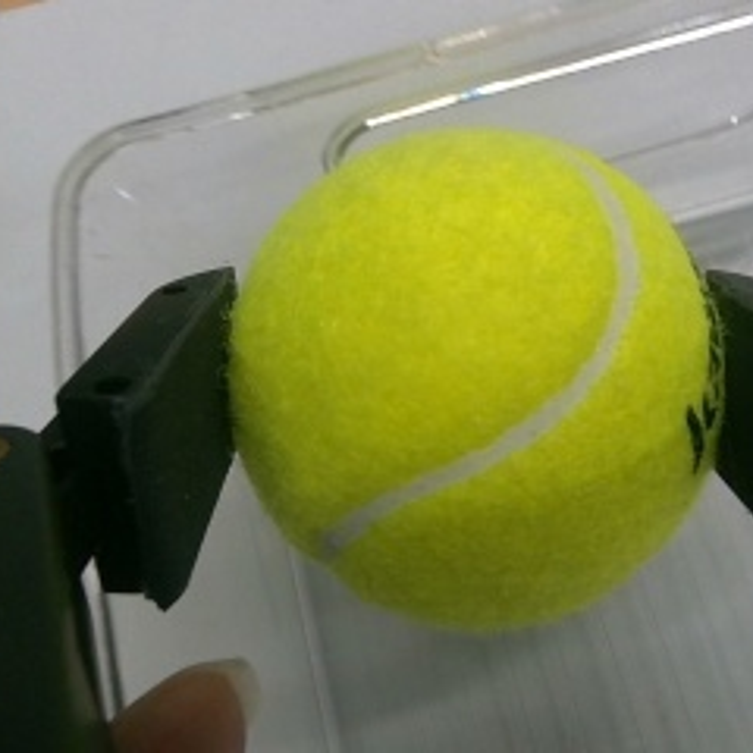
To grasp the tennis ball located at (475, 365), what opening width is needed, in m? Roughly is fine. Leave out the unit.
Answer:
0.07
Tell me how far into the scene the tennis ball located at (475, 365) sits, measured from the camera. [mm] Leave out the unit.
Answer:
78
